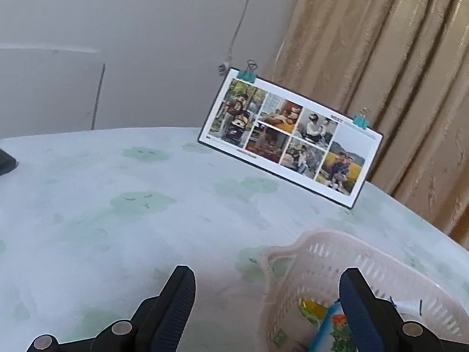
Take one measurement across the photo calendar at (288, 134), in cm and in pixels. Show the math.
Real size: about 29.1 cm
Edges: (214, 101), (369, 170)
Apparent size = sqrt((369 - 214)^2 + (170 - 101)^2) = 170 px
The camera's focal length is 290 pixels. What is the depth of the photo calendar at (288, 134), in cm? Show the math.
Distance = focal length * real size / apparent size = 290 * 29.1 / 170 = 49.6 cm
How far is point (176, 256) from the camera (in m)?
0.232
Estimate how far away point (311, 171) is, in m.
0.473
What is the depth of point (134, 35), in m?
0.683
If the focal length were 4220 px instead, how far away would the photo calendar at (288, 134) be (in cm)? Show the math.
Distance = focal length * real size / apparent size = 4220 * 29.1 / 170 = 722.4 cm
